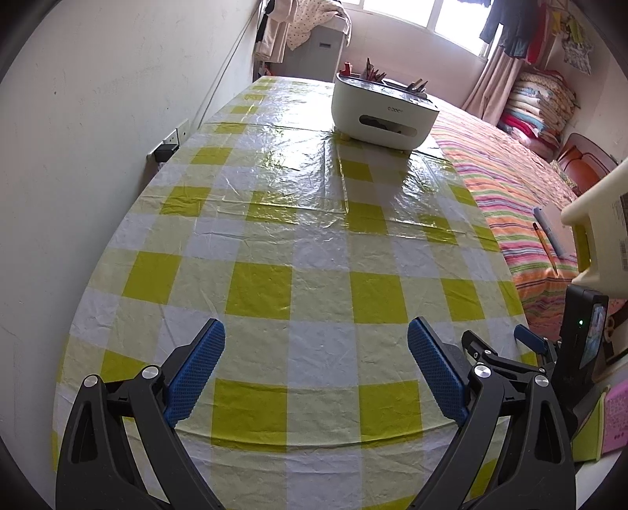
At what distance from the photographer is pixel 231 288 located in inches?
8.32

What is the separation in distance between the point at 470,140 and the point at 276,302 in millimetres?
866

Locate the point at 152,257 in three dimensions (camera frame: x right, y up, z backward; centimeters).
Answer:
(-17.0, 0.0, -21.3)

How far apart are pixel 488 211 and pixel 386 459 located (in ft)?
1.59

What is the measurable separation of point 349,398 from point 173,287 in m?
0.18

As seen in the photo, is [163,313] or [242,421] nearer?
[242,421]

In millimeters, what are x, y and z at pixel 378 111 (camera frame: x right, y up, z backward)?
(110, 254, -355)

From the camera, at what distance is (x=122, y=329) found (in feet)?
0.53

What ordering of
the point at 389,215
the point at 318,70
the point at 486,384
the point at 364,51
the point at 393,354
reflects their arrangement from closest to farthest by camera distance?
1. the point at 486,384
2. the point at 393,354
3. the point at 389,215
4. the point at 318,70
5. the point at 364,51

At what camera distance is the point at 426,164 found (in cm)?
43.9

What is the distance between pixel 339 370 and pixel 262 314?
0.08 metres

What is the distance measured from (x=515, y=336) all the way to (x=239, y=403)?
0.32m

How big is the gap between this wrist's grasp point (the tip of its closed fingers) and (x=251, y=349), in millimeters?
82

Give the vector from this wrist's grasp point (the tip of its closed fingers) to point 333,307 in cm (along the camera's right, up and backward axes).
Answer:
(1.7, -1.0, -8.7)

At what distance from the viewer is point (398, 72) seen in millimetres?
1889

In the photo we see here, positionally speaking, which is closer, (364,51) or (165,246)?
(165,246)

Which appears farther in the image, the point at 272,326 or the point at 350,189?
the point at 350,189

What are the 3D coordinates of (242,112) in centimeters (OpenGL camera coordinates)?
(-16.4, 33.0, -46.1)

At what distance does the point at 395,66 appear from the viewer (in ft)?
6.05

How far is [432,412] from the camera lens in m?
0.16

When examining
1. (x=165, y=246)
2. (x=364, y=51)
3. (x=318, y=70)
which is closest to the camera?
(x=165, y=246)

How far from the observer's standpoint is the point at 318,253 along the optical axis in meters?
0.25

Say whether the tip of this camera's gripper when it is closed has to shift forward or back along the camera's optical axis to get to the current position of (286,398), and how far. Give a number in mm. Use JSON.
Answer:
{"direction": "forward", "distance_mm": 32}

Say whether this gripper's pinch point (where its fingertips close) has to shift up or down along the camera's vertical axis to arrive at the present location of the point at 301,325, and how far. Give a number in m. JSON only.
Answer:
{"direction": "down", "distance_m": 0.023}

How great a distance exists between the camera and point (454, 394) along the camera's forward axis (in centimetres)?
6.4

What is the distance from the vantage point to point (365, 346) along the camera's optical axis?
198 mm

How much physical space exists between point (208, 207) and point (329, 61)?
1970 millimetres
